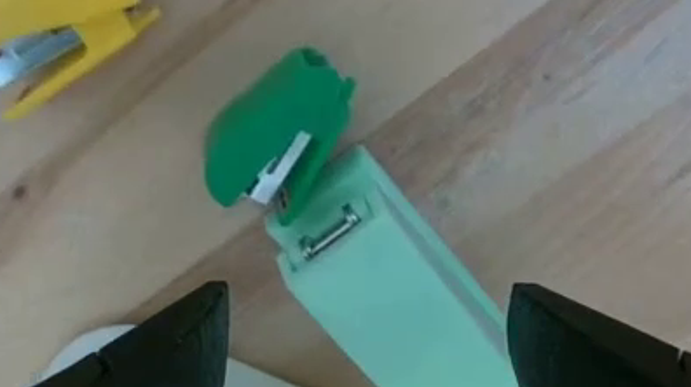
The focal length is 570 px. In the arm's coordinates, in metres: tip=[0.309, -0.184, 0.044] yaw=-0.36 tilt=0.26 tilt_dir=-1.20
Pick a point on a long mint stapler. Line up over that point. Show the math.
Long mint stapler: at (423, 325)
Going straight down, the gripper lands at: (349, 257)
Error right in the picture: about 0.015 m
Error up in the picture: about -0.016 m
Picture right, in the arm's axes = (cos(yaw), sin(yaw)) = (cos(-0.36), sin(-0.36)) = (0.936, -0.352)
Picture up, in the arm's axes = (-sin(yaw), cos(yaw)) = (0.352, 0.936)
Move = error right * picture right + error up * picture up = 0.015 * (0.936, -0.352) + (-0.016) * (0.352, 0.936) = (0.008, -0.020) m
New position = tip + move = (0.309, -0.184) + (0.008, -0.020) = (0.317, -0.204) m
Distance to move = sqrt(0.008^2 + (-0.020)^2) = 0.022 m
Lined up before the move (within 0.02 m)? 0.022 >= 0.02, so no
